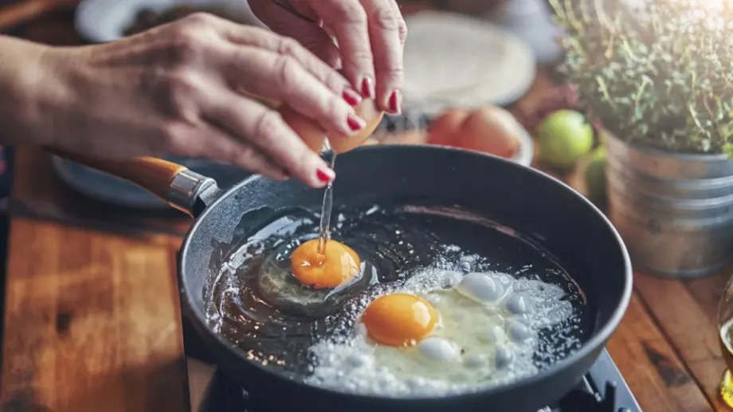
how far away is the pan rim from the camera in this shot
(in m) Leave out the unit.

0.594

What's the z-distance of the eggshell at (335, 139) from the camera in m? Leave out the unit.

0.657

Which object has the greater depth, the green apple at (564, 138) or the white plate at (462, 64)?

white plate

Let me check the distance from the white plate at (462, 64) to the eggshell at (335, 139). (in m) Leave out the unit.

0.517

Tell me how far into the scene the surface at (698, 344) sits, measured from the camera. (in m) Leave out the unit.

0.798

